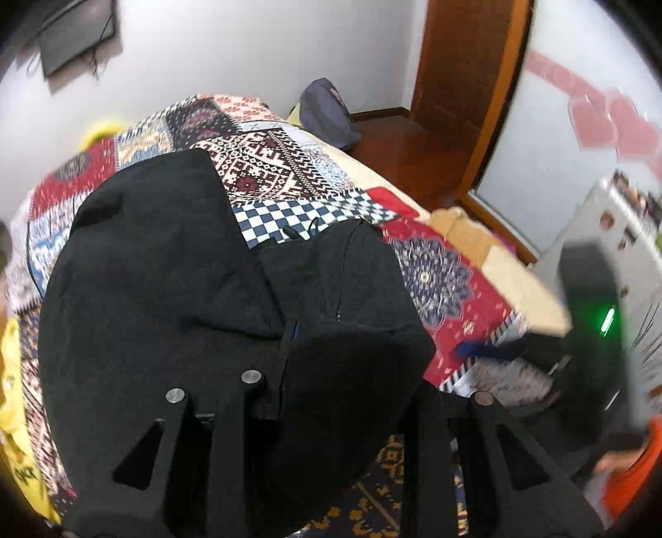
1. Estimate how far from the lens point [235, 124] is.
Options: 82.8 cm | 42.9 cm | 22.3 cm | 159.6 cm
42.9 cm
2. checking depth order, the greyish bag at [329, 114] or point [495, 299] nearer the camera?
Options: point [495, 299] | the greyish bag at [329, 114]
point [495, 299]
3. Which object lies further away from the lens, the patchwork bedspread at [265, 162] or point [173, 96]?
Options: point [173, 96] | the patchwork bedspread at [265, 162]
point [173, 96]
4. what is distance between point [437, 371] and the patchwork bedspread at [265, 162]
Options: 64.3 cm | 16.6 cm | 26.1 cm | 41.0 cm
41.0 cm
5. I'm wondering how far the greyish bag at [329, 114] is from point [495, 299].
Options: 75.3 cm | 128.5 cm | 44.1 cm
128.5 cm
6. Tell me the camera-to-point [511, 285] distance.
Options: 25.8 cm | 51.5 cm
25.8 cm
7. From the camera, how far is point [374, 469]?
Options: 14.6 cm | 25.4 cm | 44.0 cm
14.6 cm
